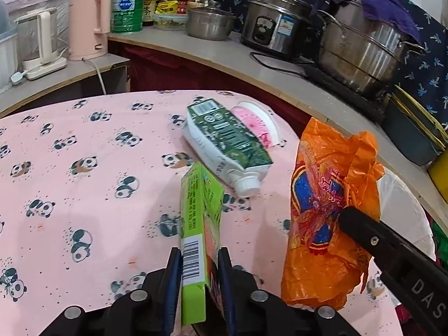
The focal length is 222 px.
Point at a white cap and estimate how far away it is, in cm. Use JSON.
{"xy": [247, 185], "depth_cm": 22.7}
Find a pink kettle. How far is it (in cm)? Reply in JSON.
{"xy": [89, 26], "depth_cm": 48.4}
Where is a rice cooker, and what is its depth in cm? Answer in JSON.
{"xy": [277, 22], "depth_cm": 53.7}
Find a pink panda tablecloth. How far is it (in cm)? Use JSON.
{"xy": [54, 185], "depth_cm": 21.8}
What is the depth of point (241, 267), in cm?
19.2
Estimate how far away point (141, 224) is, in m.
0.206
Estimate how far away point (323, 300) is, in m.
0.115
